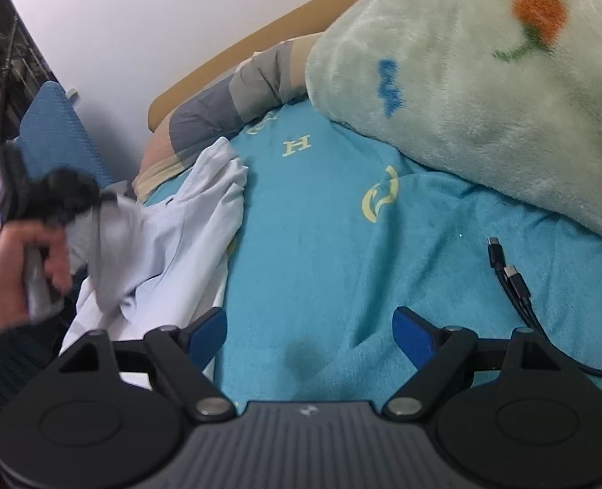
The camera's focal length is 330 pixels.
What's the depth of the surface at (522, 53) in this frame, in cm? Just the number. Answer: 13.1
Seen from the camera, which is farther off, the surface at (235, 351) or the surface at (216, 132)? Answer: surface at (216, 132)
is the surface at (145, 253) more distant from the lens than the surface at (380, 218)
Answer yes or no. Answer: yes
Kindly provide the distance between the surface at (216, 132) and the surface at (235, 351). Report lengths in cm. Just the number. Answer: 53.7
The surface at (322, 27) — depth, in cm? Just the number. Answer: 76.1
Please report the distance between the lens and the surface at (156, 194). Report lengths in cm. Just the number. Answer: 63.6
